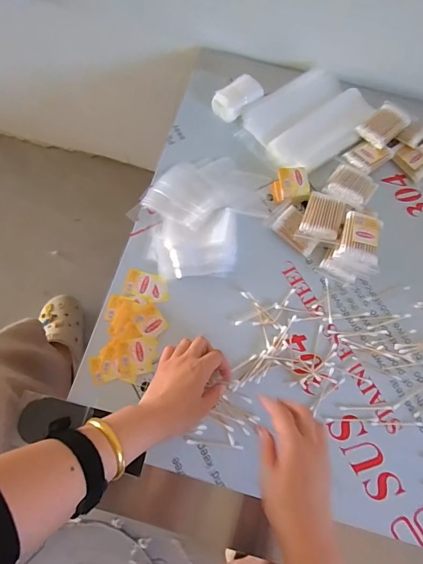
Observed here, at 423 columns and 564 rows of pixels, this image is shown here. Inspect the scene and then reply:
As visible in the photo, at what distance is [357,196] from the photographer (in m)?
0.58

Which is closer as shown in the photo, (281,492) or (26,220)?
(281,492)

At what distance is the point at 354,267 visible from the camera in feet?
1.88

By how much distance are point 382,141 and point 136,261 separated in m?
0.45

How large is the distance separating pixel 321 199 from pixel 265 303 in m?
0.18

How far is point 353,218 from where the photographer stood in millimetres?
564

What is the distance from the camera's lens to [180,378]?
45.8 centimetres

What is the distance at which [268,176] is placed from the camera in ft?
2.06

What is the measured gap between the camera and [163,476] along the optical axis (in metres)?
0.86

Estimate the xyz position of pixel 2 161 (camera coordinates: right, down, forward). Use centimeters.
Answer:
(-58.0, -33.4, 107.4)

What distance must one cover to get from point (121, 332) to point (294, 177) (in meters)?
0.35

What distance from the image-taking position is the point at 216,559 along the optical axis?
0.81 metres

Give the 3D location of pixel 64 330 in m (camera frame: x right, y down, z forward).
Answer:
(-0.344, 0.112, 0.900)

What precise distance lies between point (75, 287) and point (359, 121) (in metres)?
0.76

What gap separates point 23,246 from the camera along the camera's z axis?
3.361 ft

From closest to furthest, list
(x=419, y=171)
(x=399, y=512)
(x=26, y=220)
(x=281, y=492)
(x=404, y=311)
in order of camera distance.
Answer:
(x=281, y=492) < (x=399, y=512) < (x=404, y=311) < (x=419, y=171) < (x=26, y=220)

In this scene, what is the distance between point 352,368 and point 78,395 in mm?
376

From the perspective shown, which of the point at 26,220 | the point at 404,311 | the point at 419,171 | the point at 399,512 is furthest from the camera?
the point at 26,220

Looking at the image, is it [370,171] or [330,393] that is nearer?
[330,393]

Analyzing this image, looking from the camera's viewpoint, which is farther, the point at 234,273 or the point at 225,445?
the point at 234,273

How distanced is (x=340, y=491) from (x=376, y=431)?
9.1 cm

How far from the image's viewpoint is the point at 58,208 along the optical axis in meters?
1.08

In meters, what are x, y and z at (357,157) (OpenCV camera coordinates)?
(0.241, -0.206, 0.637)
